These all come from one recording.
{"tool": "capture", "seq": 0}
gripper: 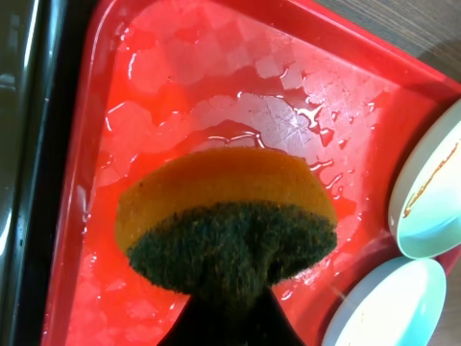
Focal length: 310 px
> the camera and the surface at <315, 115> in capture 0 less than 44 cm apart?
Yep.
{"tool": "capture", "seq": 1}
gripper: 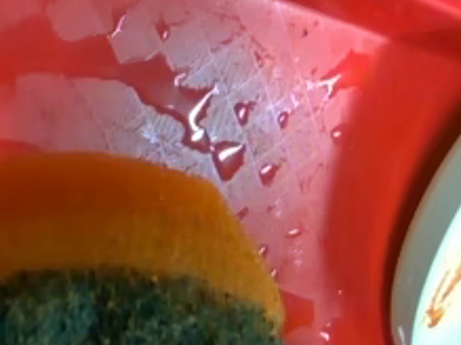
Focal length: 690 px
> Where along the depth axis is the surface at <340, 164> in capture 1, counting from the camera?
Approx. 23.9 cm.
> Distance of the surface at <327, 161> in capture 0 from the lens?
Approx. 21.3 cm.
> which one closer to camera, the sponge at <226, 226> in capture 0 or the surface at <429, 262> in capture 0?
The sponge at <226, 226> in capture 0.
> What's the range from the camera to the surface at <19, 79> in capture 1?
Approx. 15.9 cm.
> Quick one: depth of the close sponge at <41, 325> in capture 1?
Approx. 6.2 cm.
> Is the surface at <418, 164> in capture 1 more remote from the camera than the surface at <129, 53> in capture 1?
Yep.
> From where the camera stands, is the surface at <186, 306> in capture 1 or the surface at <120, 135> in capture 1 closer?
The surface at <186, 306> in capture 1.
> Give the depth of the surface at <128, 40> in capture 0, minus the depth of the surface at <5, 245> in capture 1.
6.6 cm.
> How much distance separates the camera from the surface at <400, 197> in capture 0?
Approx. 24.6 cm.
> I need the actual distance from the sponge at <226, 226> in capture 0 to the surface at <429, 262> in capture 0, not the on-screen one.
Approx. 33.5 cm.
